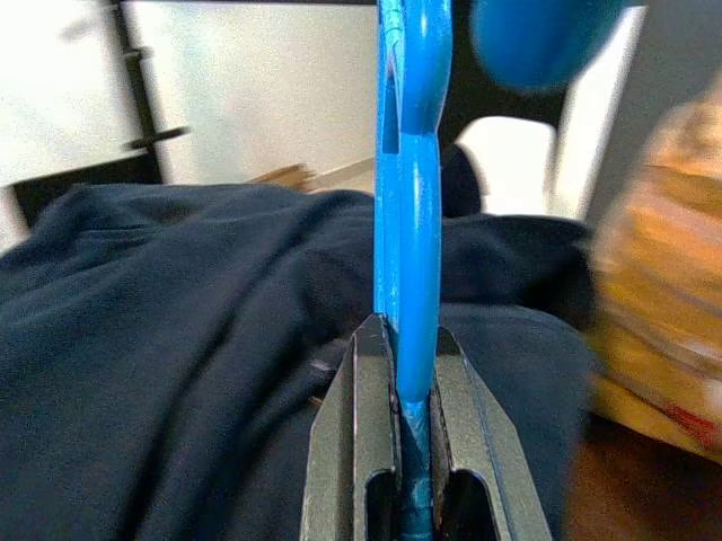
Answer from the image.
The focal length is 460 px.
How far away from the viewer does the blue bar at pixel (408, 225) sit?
72 mm.
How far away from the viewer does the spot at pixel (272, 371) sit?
164 mm.
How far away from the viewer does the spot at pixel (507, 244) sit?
221 mm.
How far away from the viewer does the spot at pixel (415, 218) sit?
72 mm.
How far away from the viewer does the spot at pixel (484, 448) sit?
69 mm.
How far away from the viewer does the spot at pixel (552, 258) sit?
238 mm.
